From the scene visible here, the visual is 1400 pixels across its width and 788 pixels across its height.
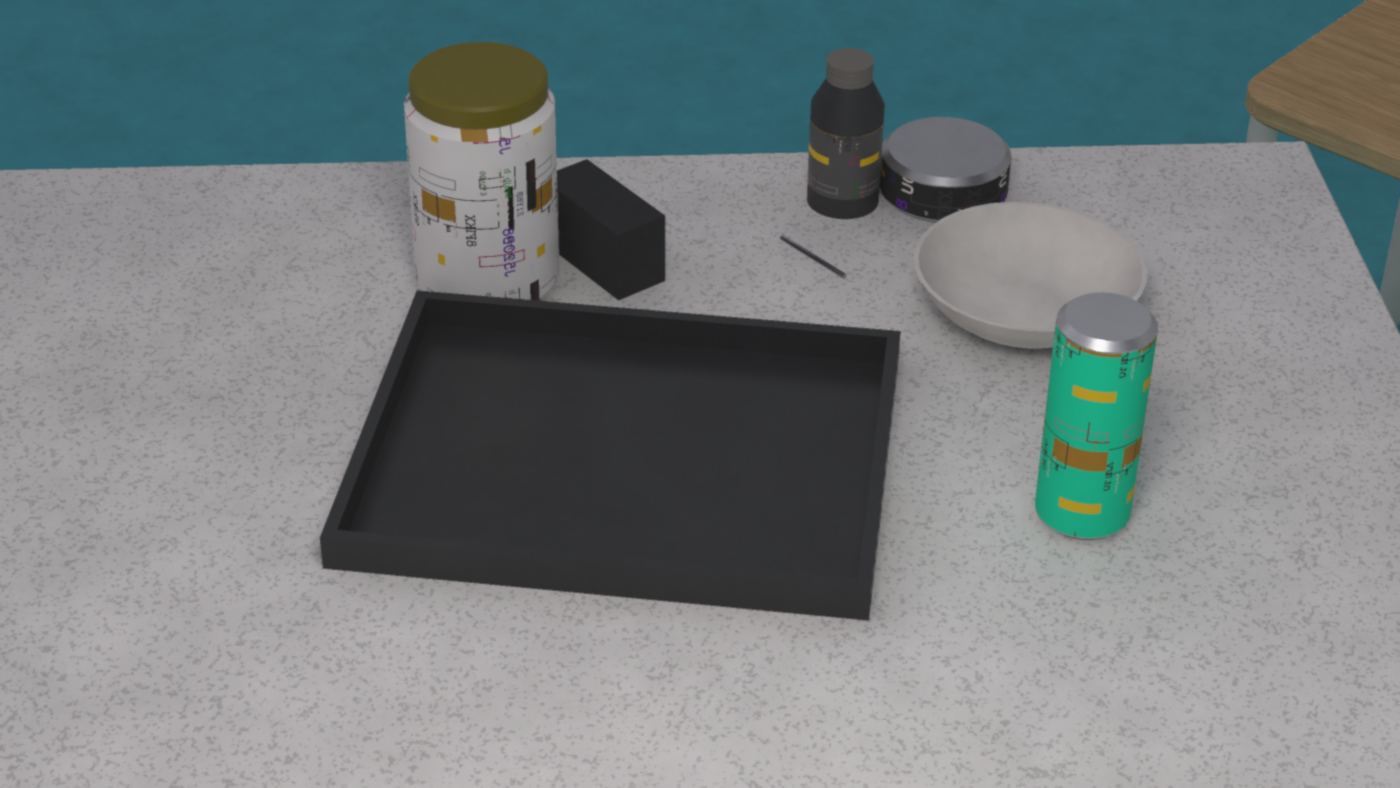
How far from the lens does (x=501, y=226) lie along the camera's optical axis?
1.499m

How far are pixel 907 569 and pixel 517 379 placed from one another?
10.85 inches

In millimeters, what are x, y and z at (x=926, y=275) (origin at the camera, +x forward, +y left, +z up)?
(1537, -139, 73)

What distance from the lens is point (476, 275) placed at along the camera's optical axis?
4.978ft

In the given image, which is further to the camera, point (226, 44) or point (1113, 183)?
point (226, 44)

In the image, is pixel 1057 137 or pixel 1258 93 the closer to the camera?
pixel 1258 93

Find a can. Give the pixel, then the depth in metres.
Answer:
(943,167), 1.622 metres

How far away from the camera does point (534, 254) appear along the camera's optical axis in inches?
60.01

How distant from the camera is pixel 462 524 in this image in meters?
1.377

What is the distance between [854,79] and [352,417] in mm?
388

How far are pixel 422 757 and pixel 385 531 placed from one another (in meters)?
0.173

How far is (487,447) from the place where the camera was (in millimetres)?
1433

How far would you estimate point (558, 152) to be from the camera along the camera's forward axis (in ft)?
10.323

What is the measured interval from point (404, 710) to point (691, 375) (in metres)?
0.318

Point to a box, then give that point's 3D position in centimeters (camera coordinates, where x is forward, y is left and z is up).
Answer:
(609, 231), at (153.4, 5.5, 9.9)

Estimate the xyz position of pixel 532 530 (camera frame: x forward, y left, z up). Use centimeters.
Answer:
(137.4, 9.2, -7.5)

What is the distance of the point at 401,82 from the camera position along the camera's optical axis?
328.3cm

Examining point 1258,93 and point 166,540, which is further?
point 1258,93

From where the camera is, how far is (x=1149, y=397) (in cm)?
148.3
